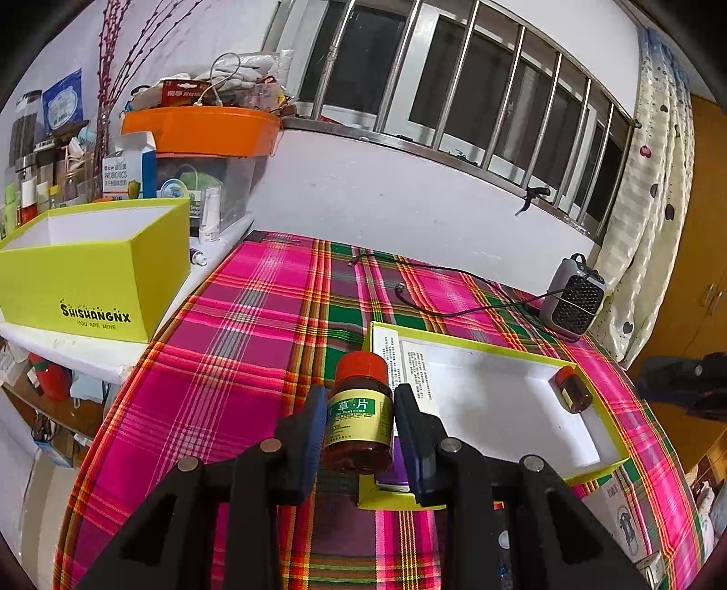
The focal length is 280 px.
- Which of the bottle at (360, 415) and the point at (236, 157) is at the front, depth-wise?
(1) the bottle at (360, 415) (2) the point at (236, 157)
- (1) the bottle at (360, 415)
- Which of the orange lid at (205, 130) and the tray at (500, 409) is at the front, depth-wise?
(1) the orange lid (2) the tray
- (2) the tray
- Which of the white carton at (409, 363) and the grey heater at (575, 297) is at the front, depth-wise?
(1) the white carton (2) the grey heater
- (1) the white carton
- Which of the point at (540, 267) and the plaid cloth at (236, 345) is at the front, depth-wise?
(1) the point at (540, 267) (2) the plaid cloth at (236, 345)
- (2) the plaid cloth at (236, 345)
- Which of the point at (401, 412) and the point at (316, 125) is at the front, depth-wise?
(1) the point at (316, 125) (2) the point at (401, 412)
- (2) the point at (401, 412)
